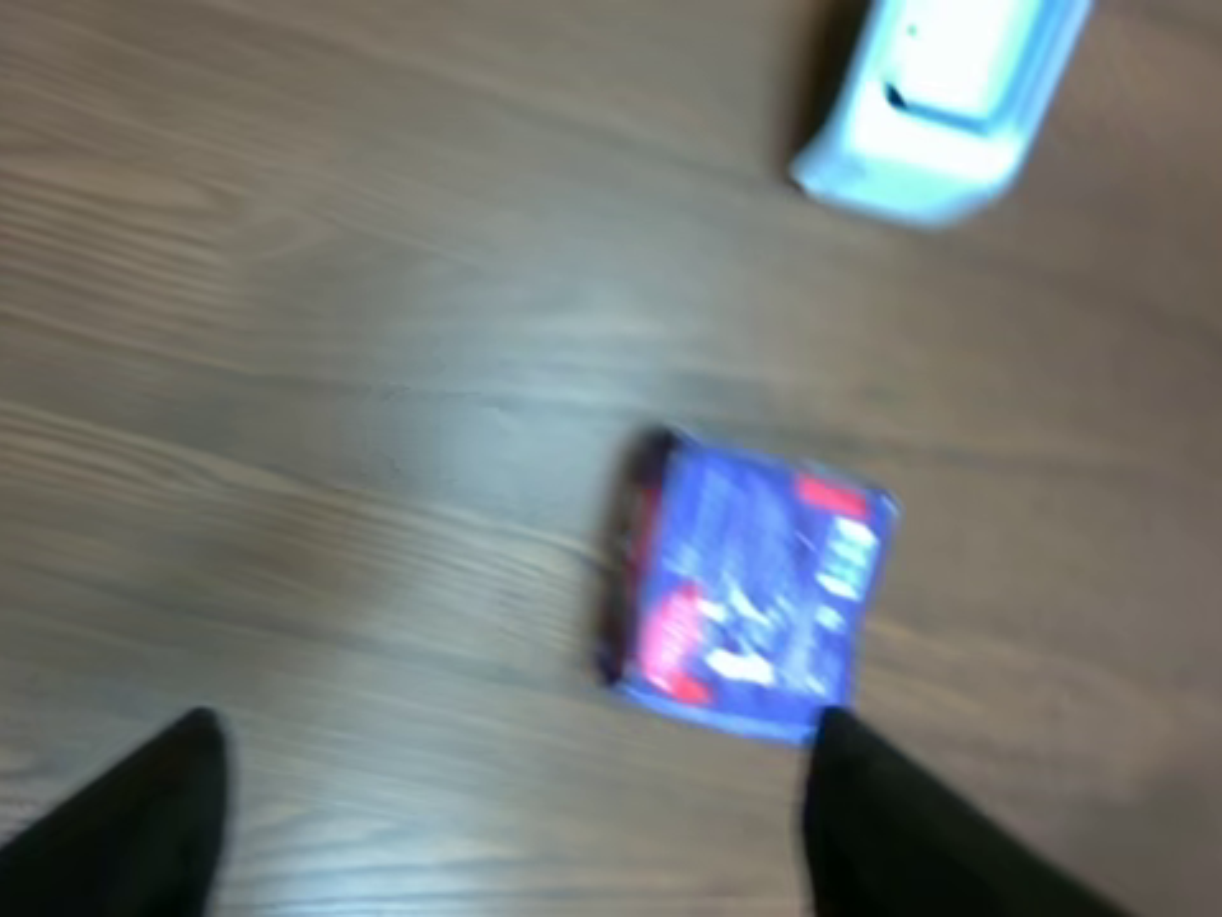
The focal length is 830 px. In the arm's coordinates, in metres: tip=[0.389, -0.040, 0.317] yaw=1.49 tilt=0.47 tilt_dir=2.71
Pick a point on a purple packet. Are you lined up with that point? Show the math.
Purple packet: pixel (762, 531)
Spot straight below the gripper: (389, 520)
Offset right in the image ~ 0.168 m
Offset up in the image ~ 0.001 m
Image right, in the arm's axes = (cos(yaw), sin(yaw)) = (cos(1.49), sin(1.49)) = (0.081, 0.997)
Image up, in the arm's axes = (-sin(yaw), cos(yaw)) = (-0.997, 0.081)
Move = offset right * image right + offset up * image up = 0.168 * (0.081, 0.997) + 0.001 * (-0.997, 0.081) = (0.013, 0.168) m
Goal = tip + move = (0.389, -0.040) + (0.013, 0.168) = (0.402, 0.128) m
Distance to move = sqrt(0.013**2 + 0.168**2) = 0.169 m
Lined up (within 0.02 m)? 0.169 >= 0.02, so no
